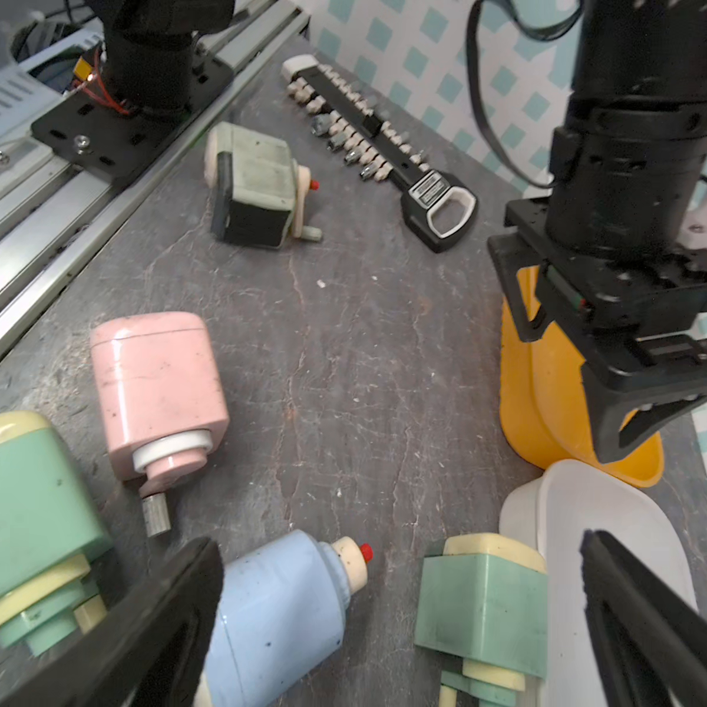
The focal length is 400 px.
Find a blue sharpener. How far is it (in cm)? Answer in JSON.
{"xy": [282, 613], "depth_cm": 16.9}
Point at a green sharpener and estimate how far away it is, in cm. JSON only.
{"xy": [478, 607], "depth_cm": 22.7}
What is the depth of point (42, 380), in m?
0.24
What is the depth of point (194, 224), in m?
0.33
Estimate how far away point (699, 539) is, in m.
0.46
